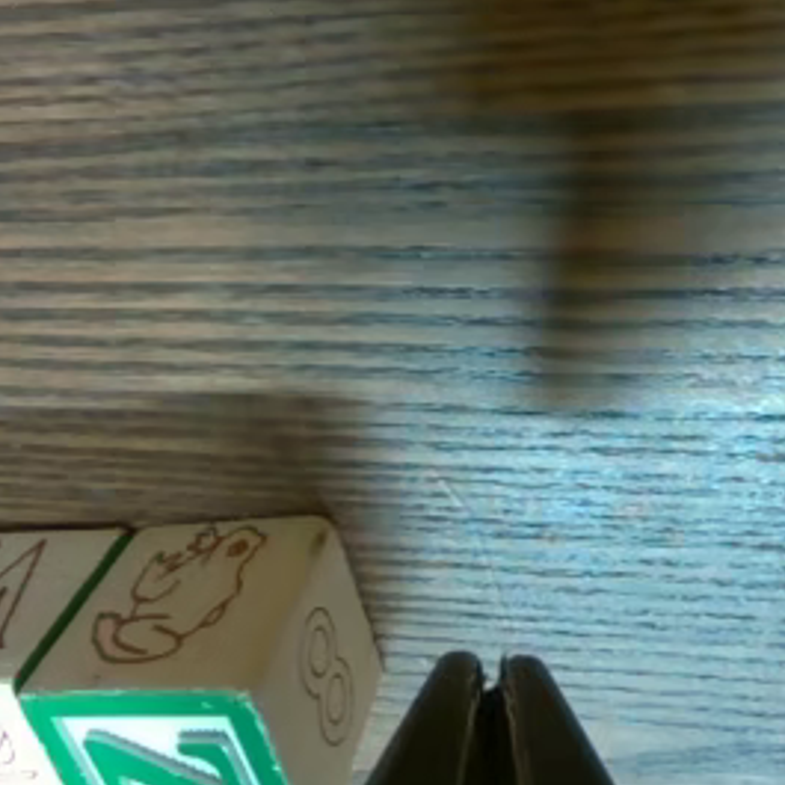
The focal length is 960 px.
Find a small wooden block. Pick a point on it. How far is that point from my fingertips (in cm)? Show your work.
Where the fingertips would meet: at (484, 706), depth ≈ 9.5 cm
Small wooden block: at (202, 685), depth ≈ 10.5 cm
Forward = object depth − fingertip depth = 10.5 − 9.5 = 1.0 cm
Right of the fingertips ≈ -3.1 cm
Down from the fingertips ≈ 0.2 cm
Total distance = √(forward² + right² + down²) = √(1.0² + (-3.1)² + 0.2²) = 3.3 cm
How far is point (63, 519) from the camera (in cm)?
13.6
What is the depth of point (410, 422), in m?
0.119
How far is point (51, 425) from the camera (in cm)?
12.8
